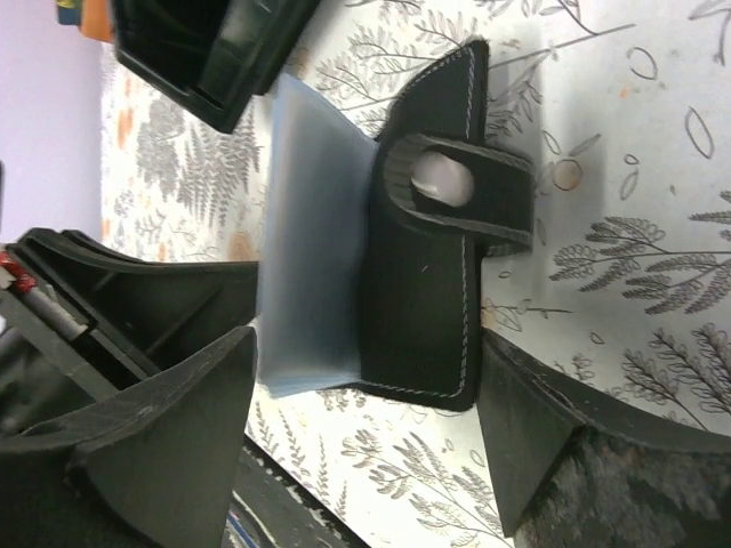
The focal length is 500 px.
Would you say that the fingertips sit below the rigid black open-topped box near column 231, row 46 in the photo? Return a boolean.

True.

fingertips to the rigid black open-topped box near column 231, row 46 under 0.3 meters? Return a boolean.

True

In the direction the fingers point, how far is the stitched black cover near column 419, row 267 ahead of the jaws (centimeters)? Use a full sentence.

For the fingertips to be even with the stitched black cover near column 419, row 267, the arm must advance 2.0 centimeters.

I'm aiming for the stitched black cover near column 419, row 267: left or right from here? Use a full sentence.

With the gripper as reference, the stitched black cover near column 419, row 267 sits to the right.

